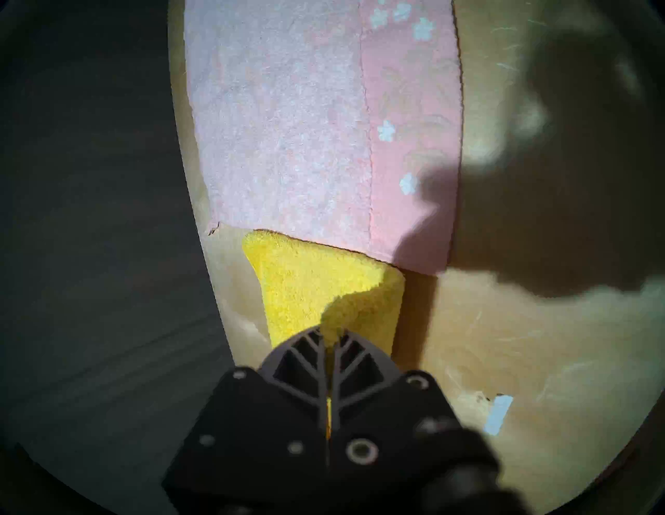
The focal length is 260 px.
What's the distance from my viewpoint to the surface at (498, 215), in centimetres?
12.2 centimetres or so.
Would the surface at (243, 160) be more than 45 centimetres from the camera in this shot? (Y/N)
N
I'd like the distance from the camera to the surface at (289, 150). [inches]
Somewhere near 8.2 inches.
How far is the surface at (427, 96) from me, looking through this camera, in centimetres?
Close to 12.4 centimetres.
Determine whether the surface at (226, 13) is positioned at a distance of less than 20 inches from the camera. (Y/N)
Y
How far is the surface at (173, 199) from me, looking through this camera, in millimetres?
Its depth is about 873 millimetres.
